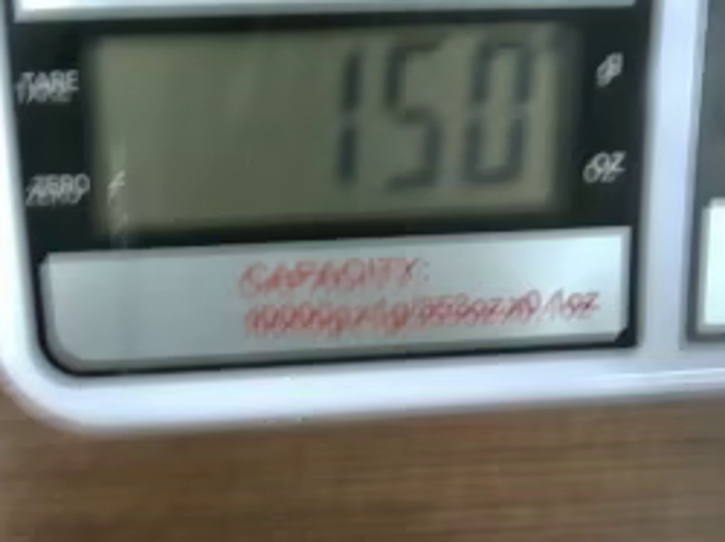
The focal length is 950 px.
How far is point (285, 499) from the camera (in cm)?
12.4
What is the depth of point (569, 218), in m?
0.105
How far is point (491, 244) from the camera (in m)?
0.104
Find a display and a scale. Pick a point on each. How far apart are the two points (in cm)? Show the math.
Display: at (323, 126), depth ≈ 10.0 cm
Scale: at (529, 99), depth ≈ 10.1 cm
Difference across the image ≈ 2.2 cm
Depth difference = 10.1 - 10.0 = 0.1 cm
Distance = √(difference across the image² + depth difference²) = √(2.2² + 0.1²) = 2.2 cm
